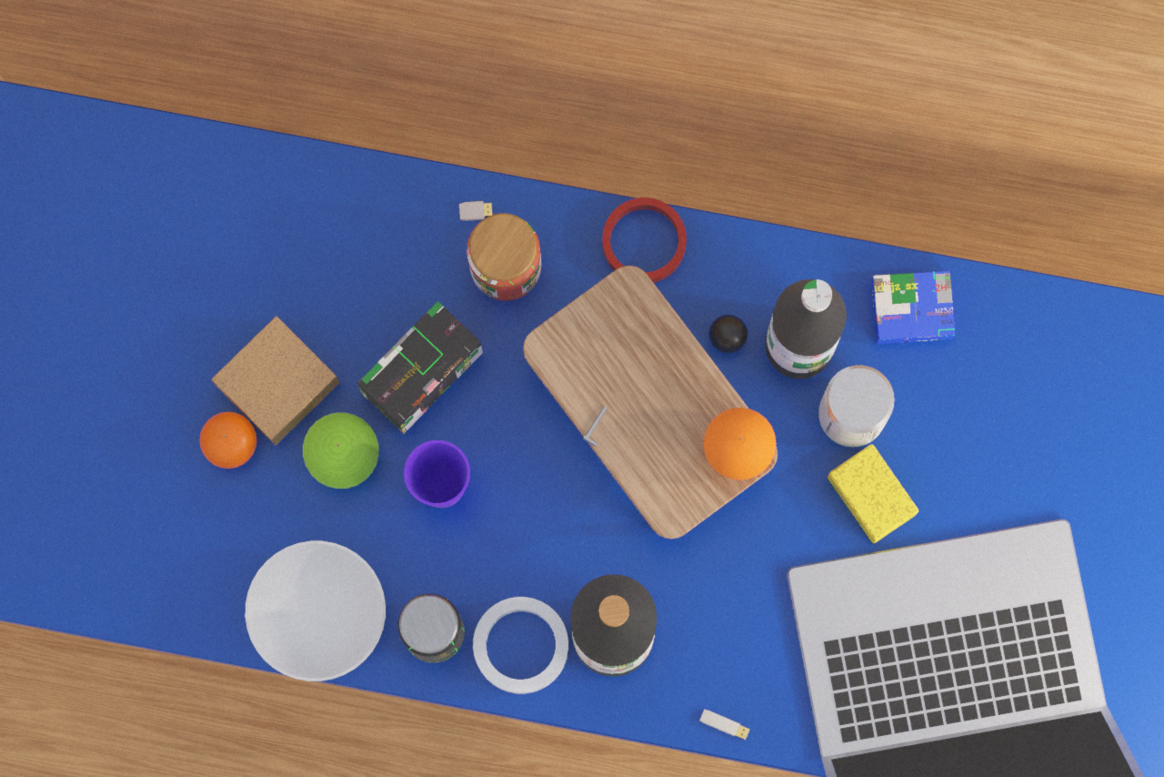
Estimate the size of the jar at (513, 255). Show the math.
Actual size: about 7.7 cm
Opposite edges: (468, 262), (539, 251)
Size in the image = sqrt((539 - 468)^2 + (262 - 251)^2) = 72 px
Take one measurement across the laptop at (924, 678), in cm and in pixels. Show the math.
Actual size: about 31.3 cm
Opposite edges: (810, 699), (1094, 649)
Size in the image = sqrt((1094 - 810)^2 + (699 - 649)^2) = 288 px
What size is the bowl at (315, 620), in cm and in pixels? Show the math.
Actual size: about 15.0 cm
Opposite edges: (315, 541), (315, 681)
Size in the image = 681 - 541 = 140 px
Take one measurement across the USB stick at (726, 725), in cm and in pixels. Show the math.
Actual size: about 5.3 cm
Opposite edges: (702, 715), (747, 734)
Size in the image = sqrt((747 - 702)^2 + (734 - 715)^2) = 49 px
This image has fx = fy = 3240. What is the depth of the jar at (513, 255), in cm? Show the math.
Distance from the camera = focal length * actual size / size in the image = 3240 * 7.7 / 72 = 346.5 cm
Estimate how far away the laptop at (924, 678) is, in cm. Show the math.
Distance from the camera = focal length * actual size / size in the image = 3240 * 31.3 / 288 = 352.1 cm
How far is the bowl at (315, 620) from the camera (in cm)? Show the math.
Distance from the camera = focal length * actual size / size in the image = 3240 * 15.0 / 140 = 347.1 cm
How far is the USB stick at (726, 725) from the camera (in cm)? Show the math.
Distance from the camera = focal length * actual size / size in the image = 3240 * 5.3 / 49 = 350.4 cm
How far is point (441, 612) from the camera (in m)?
3.41
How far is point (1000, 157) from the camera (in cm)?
376.7
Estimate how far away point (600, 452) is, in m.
3.46
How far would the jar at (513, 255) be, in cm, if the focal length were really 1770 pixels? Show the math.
Distance from the camera = focal length * actual size / size in the image = 1770 * 7.7 / 72 = 189.3 cm
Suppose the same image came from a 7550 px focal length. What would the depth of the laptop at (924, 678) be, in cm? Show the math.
Distance from the camera = focal length * actual size / size in the image = 7550 * 31.3 / 288 = 820.5 cm
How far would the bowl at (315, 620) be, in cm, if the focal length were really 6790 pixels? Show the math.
Distance from the camera = focal length * actual size / size in the image = 6790 * 15.0 / 140 = 727.5 cm
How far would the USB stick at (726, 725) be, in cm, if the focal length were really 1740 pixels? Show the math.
Distance from the camera = focal length * actual size / size in the image = 1740 * 5.3 / 49 = 188.2 cm
